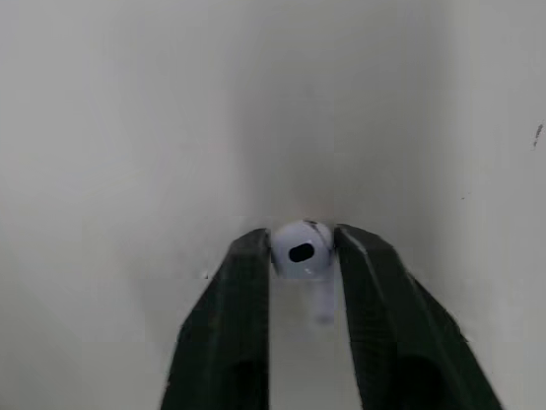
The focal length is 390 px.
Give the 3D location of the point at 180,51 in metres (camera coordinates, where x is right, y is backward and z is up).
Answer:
(-0.022, -0.090, 0.036)

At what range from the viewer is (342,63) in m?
0.090

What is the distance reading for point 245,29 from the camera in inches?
3.43

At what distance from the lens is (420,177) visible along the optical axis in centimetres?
10.1

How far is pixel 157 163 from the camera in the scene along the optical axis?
0.101 meters

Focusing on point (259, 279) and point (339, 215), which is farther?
point (339, 215)

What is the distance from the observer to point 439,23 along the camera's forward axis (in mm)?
87

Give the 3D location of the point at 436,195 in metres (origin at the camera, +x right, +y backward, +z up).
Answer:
(0.044, -0.103, 0.002)

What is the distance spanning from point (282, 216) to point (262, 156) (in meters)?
0.018

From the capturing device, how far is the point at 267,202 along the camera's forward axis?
0.343ft

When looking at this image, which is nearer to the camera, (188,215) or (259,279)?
(259,279)

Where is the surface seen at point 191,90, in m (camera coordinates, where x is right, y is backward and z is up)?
(-0.020, -0.094, 0.028)

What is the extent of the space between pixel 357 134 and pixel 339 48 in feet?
0.069

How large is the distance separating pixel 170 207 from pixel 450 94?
0.255ft

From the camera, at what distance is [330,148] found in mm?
99

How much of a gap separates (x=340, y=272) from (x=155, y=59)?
0.069 meters

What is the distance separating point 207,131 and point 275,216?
29 millimetres

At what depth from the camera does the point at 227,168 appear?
102mm

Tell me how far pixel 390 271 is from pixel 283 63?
0.174ft

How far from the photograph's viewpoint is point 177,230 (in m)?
0.108
